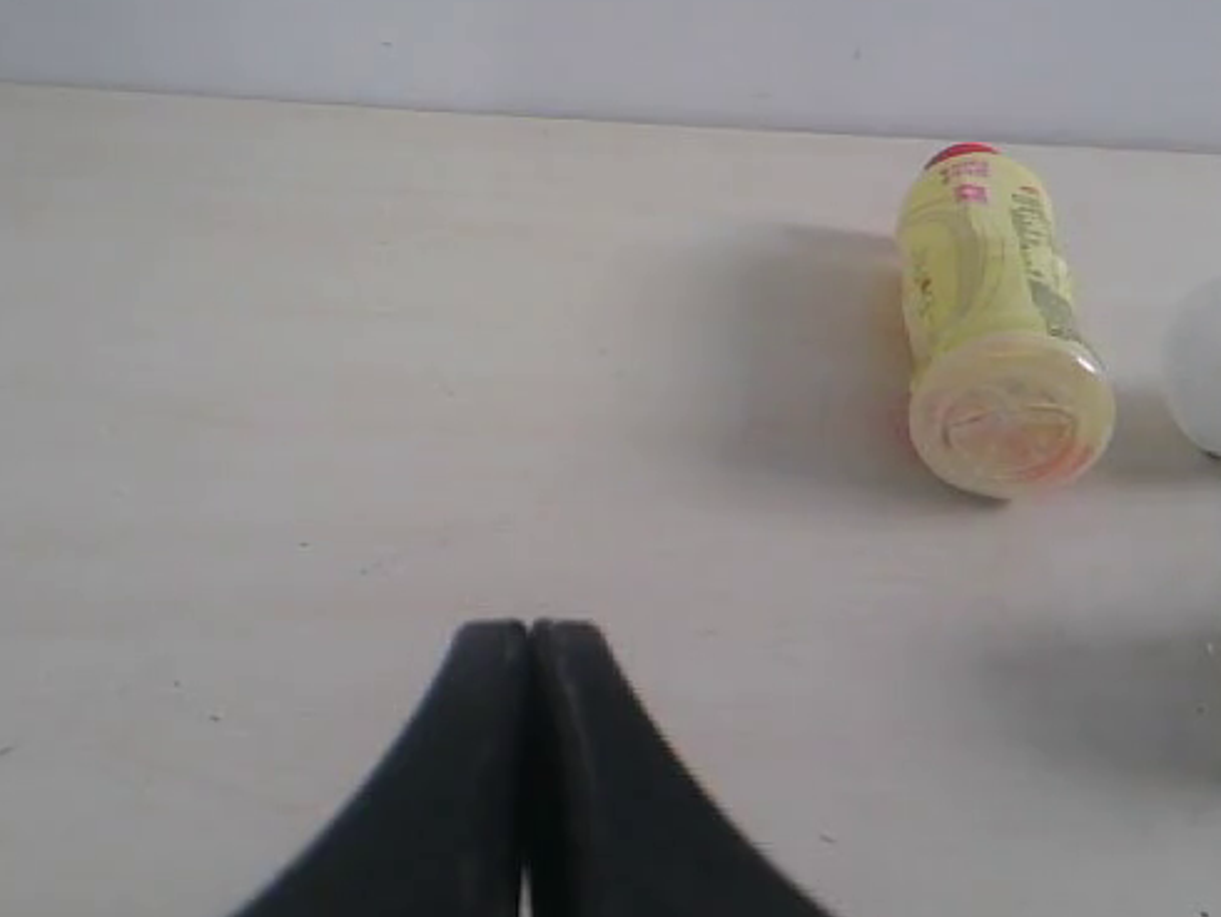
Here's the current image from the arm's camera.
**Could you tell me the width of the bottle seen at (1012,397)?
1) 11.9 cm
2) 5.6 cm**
2) 5.6 cm

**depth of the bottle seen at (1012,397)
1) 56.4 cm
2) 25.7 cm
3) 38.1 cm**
3) 38.1 cm

